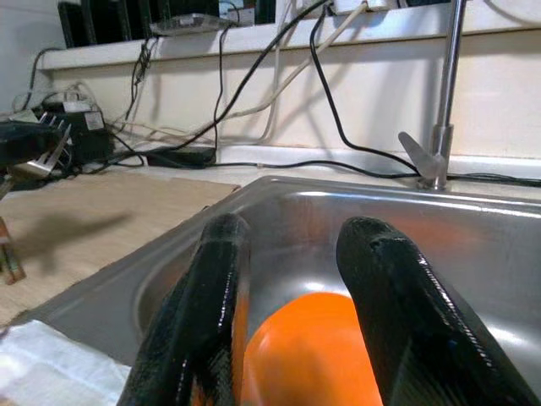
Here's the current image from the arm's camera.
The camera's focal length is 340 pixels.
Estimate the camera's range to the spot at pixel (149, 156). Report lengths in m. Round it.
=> ~0.69 meters
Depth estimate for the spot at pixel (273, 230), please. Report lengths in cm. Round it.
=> ~51 centimeters
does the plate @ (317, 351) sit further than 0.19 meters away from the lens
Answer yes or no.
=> yes
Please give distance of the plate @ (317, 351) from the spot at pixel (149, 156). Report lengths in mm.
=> ~503 millimeters
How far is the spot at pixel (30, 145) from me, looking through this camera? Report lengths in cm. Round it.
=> ~27 centimeters
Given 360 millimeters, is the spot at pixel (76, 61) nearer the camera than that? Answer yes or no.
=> no
